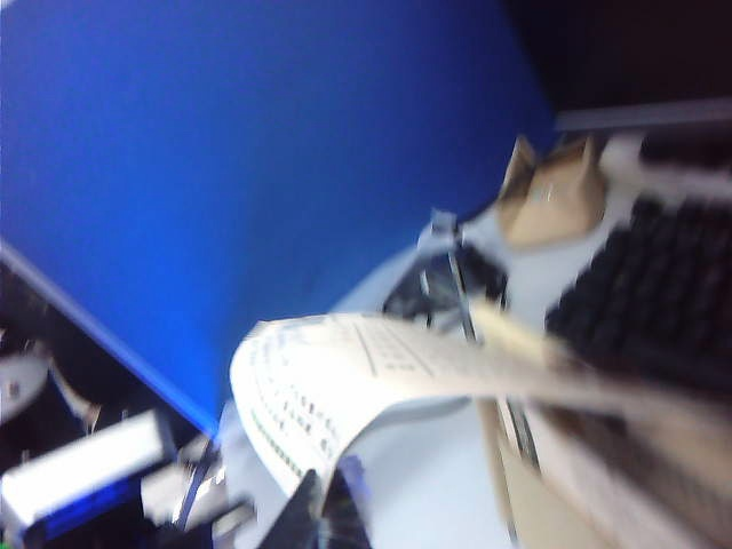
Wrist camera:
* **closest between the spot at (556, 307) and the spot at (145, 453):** the spot at (145, 453)
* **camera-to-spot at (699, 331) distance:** 30.4 centimeters
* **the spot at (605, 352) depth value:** 34.7 centimeters
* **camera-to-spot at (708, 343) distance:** 29.8 centimeters
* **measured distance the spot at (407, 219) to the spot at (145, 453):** 40.0 centimeters
